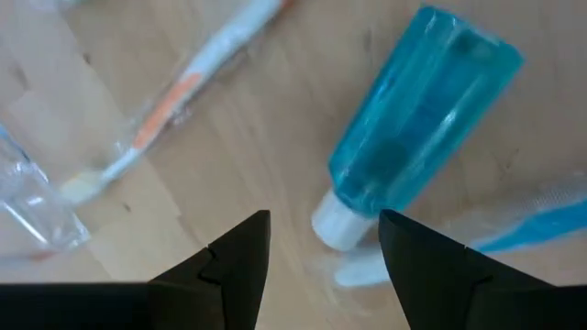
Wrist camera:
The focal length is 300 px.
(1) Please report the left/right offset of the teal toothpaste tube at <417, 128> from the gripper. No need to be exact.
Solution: Right by 3 cm.
